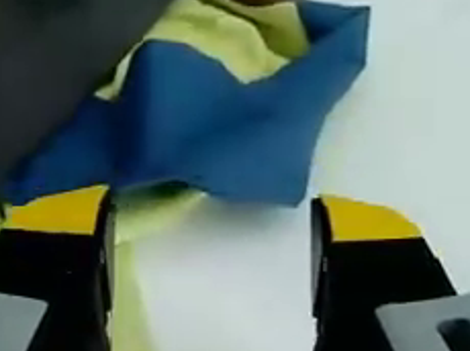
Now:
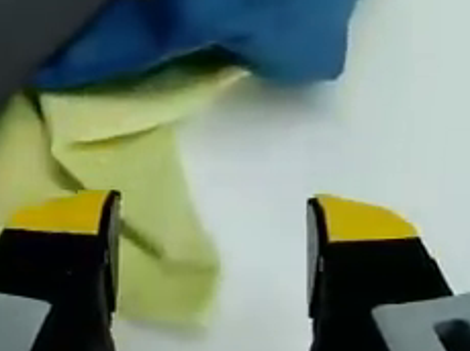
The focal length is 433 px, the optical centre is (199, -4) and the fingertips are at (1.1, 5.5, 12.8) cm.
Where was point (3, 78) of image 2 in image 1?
out of view
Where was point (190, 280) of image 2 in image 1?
out of view
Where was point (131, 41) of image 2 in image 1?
[94, 157]
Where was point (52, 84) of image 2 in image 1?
[14, 198]
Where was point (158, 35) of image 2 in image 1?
[119, 158]
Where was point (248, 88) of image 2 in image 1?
[211, 207]
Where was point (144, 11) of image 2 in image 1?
[108, 125]
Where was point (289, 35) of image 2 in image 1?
[252, 160]
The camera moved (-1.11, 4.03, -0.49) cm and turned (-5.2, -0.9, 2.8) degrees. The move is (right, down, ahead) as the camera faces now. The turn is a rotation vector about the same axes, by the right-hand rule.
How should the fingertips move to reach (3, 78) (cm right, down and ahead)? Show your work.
In image 1: out of view, so can't triangulate
Depth ≈ 18.4 cm
Right of the camera ≈ -9.1 cm
Down from the camera ≈ 3.8 cm
Offset = (right, down, depth) − fingertips = (-9.1, 3.8, 18.4) − (1.1, 5.5, 12.8) = (-10.2, -1.7, 5.6) cm
Between the fingers? no
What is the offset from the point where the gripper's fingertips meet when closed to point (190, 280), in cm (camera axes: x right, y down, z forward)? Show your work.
In image 1: out of view, so can't triangulate
Depth ≈ 12.9 cm
Right of the camera ≈ -0.3 cm
Down from the camera ≈ 10.0 cm
Offset = (right, down, depth) − fingertips = (-0.3, 10.0, 12.9) − (1.1, 5.5, 12.8) = (-1.4, 4.5, 0.1) cm
Between the fingers? no
